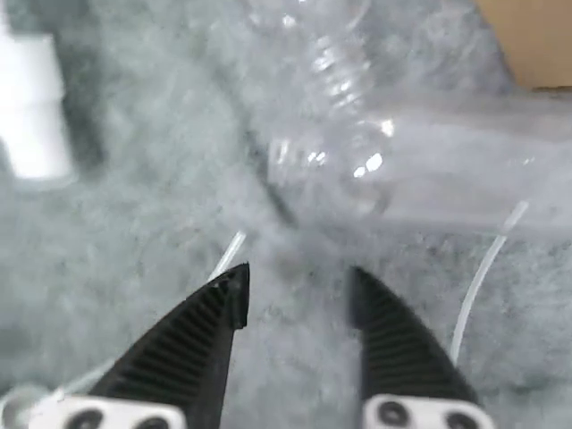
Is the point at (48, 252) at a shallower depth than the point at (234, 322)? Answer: No.
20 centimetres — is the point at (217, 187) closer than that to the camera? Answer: Yes.
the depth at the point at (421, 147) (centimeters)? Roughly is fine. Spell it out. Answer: Fifteen centimetres.
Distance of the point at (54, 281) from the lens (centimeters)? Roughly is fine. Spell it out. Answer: Fifteen centimetres.
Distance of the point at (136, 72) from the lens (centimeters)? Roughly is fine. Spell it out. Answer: Thirteen centimetres.
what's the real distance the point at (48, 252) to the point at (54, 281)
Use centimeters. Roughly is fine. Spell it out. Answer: One centimetre.
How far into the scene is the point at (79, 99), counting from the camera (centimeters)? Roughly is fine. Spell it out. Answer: Thirteen centimetres.
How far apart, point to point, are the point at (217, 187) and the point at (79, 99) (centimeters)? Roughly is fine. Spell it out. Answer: Five centimetres.
